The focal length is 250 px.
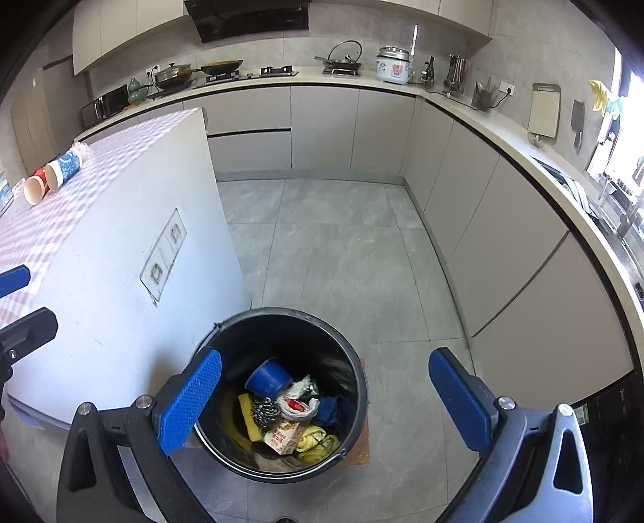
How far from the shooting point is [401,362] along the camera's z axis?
3.244ft

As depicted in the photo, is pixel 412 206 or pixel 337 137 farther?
pixel 412 206

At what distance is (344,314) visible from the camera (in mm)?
1124

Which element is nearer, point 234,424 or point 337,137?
point 234,424

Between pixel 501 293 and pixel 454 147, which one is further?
pixel 454 147

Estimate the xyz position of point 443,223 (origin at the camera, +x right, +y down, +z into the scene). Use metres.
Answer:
(0.659, -0.301, 1.238)

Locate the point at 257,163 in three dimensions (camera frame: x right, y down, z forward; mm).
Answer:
(-507, -866, 1686)

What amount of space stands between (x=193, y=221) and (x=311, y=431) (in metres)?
0.532

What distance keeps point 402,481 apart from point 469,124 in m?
1.535

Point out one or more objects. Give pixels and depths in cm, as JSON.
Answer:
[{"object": "black trash bin", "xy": [358, 406], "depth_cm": 26.9}, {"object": "blue cup", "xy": [268, 380], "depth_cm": 39.3}, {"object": "steel scourer", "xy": [266, 414], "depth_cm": 37.6}, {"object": "crumpled white tissue", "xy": [296, 402], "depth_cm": 39.7}]

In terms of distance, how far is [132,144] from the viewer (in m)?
0.323

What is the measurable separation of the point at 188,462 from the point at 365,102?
2132mm

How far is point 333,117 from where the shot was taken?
4.598ft

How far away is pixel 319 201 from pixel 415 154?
2.486ft

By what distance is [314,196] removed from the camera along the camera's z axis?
5.508 ft

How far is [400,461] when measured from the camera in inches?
28.44

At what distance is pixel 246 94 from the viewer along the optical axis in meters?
1.218

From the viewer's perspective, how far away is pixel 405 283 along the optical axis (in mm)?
1251
